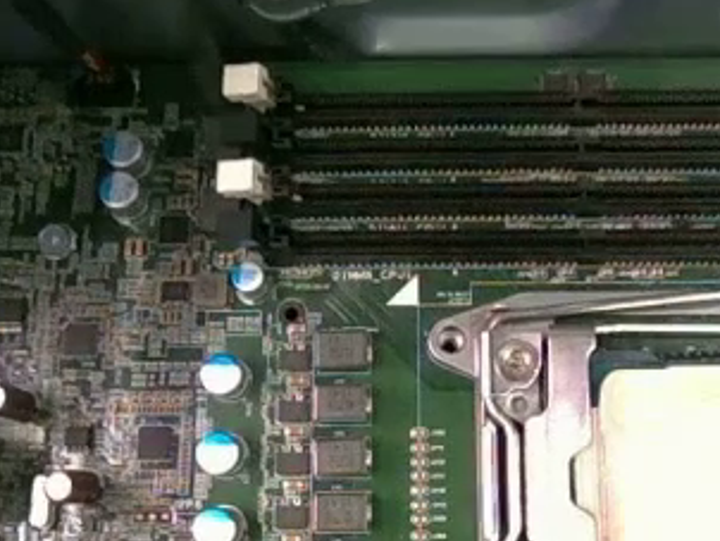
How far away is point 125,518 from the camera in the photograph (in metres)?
0.185

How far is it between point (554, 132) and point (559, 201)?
1.5 centimetres

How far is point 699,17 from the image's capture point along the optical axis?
0.629ft

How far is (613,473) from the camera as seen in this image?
175 mm

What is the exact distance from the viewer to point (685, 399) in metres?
0.177

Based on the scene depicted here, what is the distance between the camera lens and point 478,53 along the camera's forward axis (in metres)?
0.206

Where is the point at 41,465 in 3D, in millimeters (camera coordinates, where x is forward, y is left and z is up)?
(188, 62, -38)

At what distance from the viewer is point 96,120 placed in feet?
0.676

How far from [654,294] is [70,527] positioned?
0.123 metres

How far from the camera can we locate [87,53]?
0.627 ft

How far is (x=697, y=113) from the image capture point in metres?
0.198

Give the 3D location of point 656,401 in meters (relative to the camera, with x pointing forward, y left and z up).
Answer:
(0.178, -0.056, -0.025)

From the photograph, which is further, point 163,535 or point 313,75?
point 313,75

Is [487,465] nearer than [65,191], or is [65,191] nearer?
[487,465]

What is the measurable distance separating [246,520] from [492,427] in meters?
0.050

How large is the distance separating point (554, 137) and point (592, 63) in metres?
0.019

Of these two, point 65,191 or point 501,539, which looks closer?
point 501,539

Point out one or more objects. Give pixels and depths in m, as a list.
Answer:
- socket [699,480]: 0.173 m
